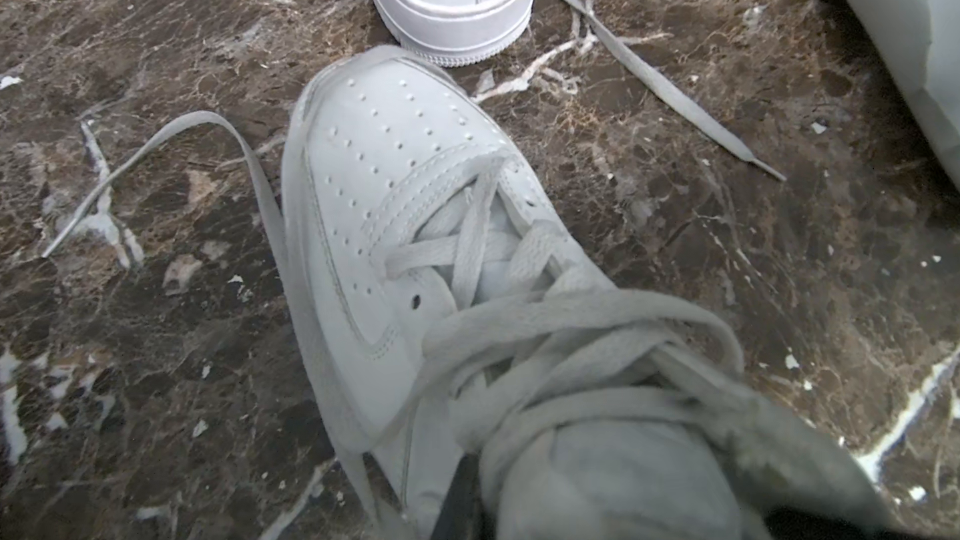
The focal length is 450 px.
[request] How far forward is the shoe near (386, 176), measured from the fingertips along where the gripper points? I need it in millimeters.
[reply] 69 millimeters forward.
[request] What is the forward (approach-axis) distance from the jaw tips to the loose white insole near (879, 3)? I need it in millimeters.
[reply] It's 183 millimeters.
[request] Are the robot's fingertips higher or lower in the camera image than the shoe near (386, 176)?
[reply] The robot's fingertips are lower in the camera image.
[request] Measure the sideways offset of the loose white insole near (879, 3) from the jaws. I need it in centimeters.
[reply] 18.9 centimeters right to line up with the loose white insole near (879, 3).
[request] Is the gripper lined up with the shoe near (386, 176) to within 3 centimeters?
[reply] nope
